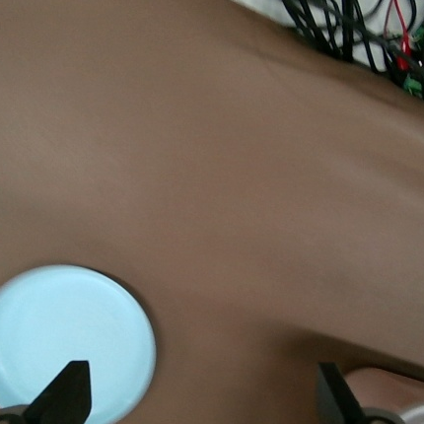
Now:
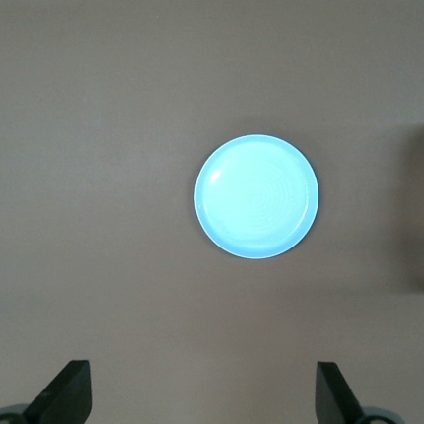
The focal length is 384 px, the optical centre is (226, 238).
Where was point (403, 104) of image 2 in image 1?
[295, 299]
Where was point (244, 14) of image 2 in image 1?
[144, 113]
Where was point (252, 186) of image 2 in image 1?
[74, 333]
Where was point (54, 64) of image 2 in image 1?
out of view
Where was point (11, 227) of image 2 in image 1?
out of view
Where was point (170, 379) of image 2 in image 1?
out of view
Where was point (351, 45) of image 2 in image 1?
[260, 207]
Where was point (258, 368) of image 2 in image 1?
out of view
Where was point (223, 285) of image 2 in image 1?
out of view
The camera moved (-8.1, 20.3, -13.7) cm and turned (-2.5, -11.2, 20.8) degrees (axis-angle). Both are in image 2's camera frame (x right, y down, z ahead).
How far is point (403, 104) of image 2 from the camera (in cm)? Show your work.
In image 1: (295, 299)
Lens distortion: small
Corrected for the turn = (295, 299) rotated by (2.5, 11.2, -20.8) degrees = (390, 241)
Parallax in y = 241 - 104 = 137 px
Pixels from centre = 241 - 238 = 3 px
Depth = (focal length * move down - pixels from centre * move ahead) / parallax = (384 * 20.3 - 3 * (-13.7)) / 137 = (7795.2 - (-41.1)) / 137 = 7836.3 / 137 = 57.2 cm
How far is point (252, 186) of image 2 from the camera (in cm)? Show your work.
In image 1: (74, 333)
Lens distortion: small
Corrected for the turn = (74, 333) rotated by (2.5, 11.2, -20.8) degrees = (193, 344)
Parallax in y = 344 - 186 = 158 px
Pixels from centre = 344 - 238 = 106 px
Depth = (focal length * move down - pixels from centre * move ahead) / parallax = (384 * 20.3 - 106 * (-13.7)) / 158 = (7795.2 - (-1452.2)) / 158 = 9247.4 / 158 = 58.5 cm
